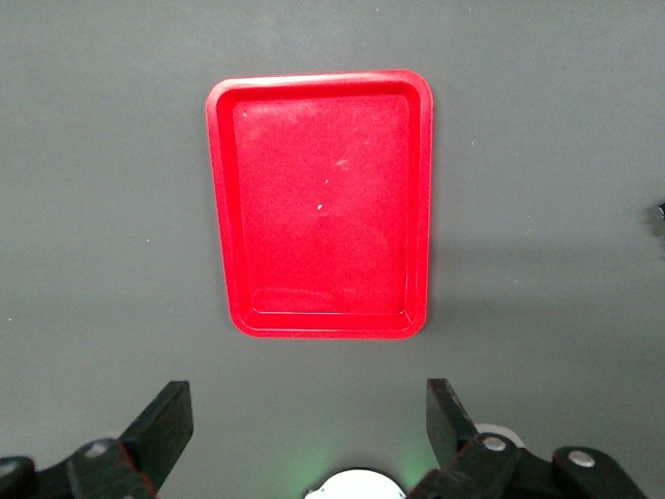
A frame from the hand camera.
how far ahead of the gripper tips is the red tray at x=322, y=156 along its axis
Roughly is fine. about 36 cm
